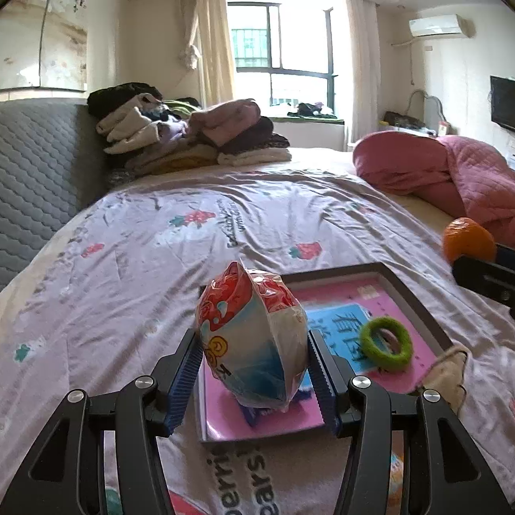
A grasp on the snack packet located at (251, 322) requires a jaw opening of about 4.5 cm.
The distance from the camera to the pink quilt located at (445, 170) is 63.5 cm.
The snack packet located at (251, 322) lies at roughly 9.2 cm from the camera.
